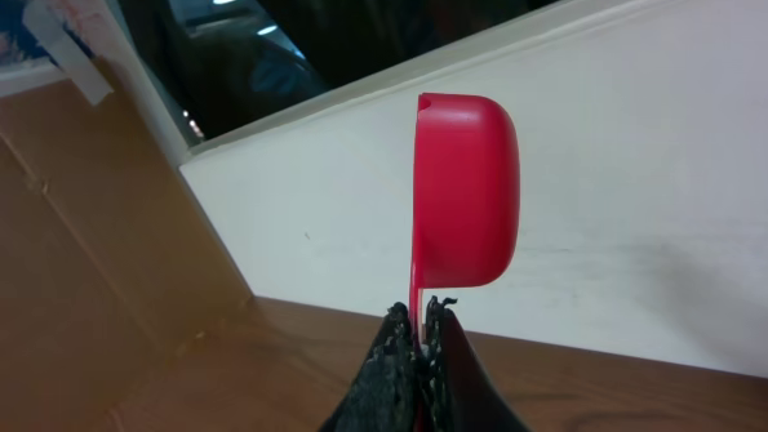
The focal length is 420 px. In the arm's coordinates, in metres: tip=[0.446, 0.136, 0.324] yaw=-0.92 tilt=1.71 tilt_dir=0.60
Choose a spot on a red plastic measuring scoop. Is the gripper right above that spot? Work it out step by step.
Red plastic measuring scoop: pixel (466, 163)
Spot straight below the gripper: below the image
Offset right in the image ≈ 0.027 m
Offset up in the image ≈ 0.012 m
Image right, in the arm's axes = (cos(yaw), sin(yaw)) = (cos(-0.92), sin(-0.92)) = (0.606, -0.796)
Image up, in the arm's axes = (-sin(yaw), cos(yaw)) = (0.796, 0.606)
Move = offset right * image right + offset up * image up = 0.027 * (0.606, -0.796) + 0.012 * (0.796, 0.606) = (0.026, -0.014) m
Goal = tip + move = (0.446, 0.136) + (0.026, -0.014) = (0.472, 0.122) m
Length of the move = sqrt(0.026^2 + (-0.014)^2) = 0.030 m
Lined up (within 0.02 m)? 0.030 >= 0.02, so no
